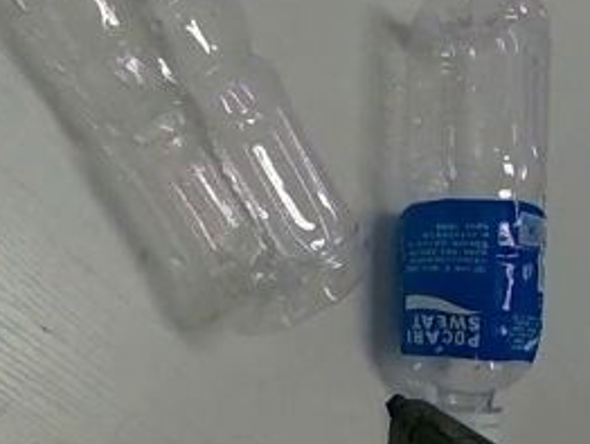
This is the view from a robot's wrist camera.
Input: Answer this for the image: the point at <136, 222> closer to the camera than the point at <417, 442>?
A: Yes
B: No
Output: B
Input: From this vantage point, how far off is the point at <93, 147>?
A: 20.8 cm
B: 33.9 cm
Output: B
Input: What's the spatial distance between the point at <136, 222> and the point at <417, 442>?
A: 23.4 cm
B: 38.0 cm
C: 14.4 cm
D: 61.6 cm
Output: A
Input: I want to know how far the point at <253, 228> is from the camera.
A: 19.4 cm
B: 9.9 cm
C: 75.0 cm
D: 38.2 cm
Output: D
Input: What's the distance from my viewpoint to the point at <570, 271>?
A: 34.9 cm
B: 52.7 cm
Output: B
